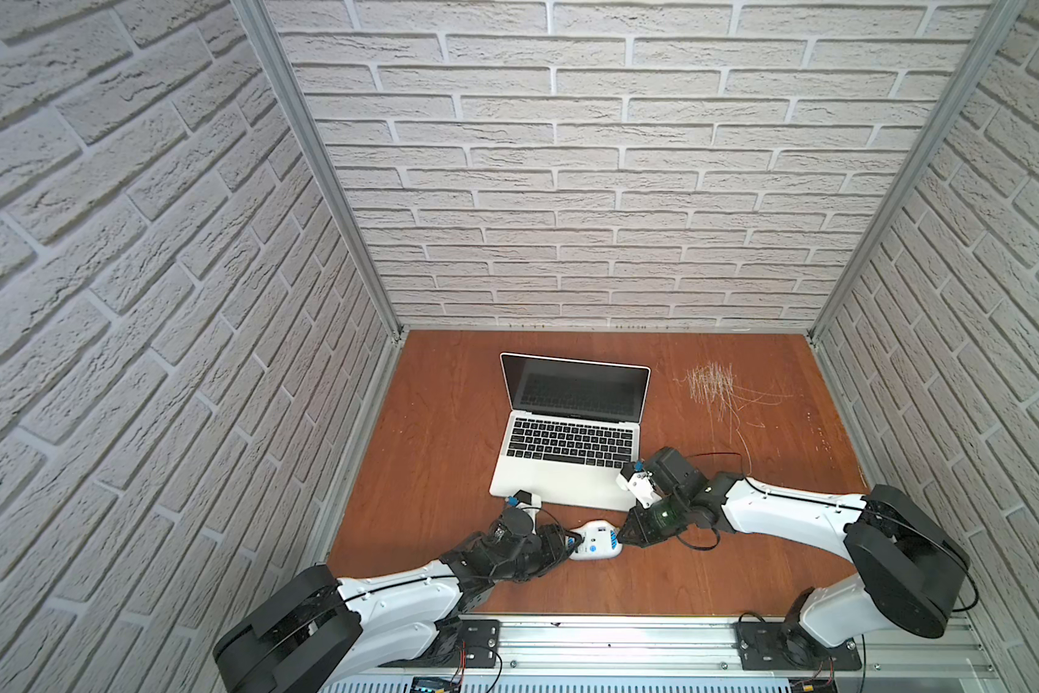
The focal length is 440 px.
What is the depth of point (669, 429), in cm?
104.0
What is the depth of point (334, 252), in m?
0.980
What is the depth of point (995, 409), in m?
0.724
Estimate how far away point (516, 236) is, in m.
1.047
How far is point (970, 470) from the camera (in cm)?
77.2
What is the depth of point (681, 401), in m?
1.092
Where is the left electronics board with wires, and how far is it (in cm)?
(421, 688), 73.7 cm
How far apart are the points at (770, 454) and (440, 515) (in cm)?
72.4
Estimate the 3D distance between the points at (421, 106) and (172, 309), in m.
0.538
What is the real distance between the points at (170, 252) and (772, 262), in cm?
114.1
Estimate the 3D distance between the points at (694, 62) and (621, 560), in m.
0.910
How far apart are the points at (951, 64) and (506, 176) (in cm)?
83.0
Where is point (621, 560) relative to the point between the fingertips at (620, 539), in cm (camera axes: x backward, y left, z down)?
-0.7, -0.3, 4.4
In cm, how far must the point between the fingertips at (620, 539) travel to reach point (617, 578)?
7.0
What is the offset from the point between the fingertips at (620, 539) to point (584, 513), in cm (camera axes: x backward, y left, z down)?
-6.8, 6.7, -2.7
